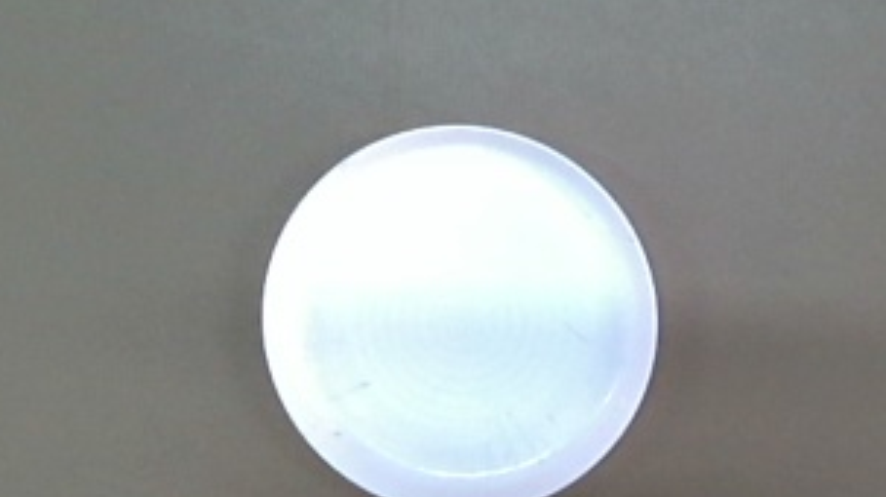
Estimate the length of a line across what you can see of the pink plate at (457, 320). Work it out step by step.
True size: about 18.7 cm
Edge pixels: (261, 321), (656, 321)
Size in the image = 656 - 261 = 395 px
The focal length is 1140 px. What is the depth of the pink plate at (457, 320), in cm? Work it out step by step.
Distance from the camera = focal length * true size / size in the image = 1140 * 18.7 / 395 = 54.0 cm
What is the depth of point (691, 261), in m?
0.541
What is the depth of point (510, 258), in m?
0.537
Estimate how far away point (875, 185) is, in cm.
53.1
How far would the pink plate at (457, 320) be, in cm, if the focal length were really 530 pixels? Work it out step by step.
Distance from the camera = focal length * true size / size in the image = 530 * 18.7 / 395 = 25.1 cm
